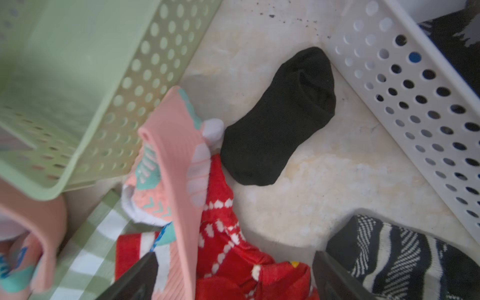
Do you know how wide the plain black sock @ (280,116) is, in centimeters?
6.6
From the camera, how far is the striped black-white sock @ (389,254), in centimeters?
17.5
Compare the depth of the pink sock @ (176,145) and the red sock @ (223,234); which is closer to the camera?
pink sock
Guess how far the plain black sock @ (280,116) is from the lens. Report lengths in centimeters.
18.2
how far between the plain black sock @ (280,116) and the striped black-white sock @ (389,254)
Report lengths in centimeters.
17.6
